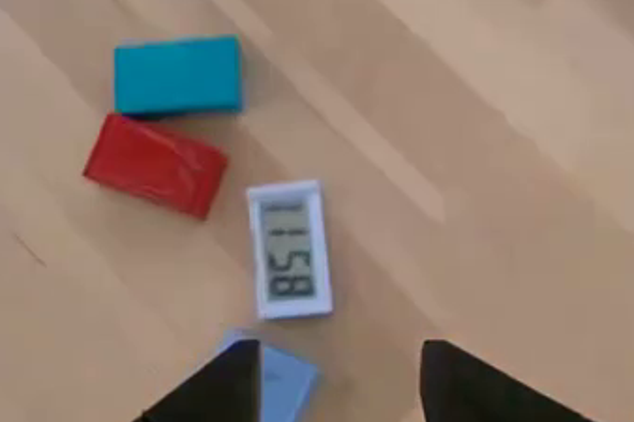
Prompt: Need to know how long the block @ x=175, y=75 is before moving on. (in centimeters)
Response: Approximately 6.2 centimeters.

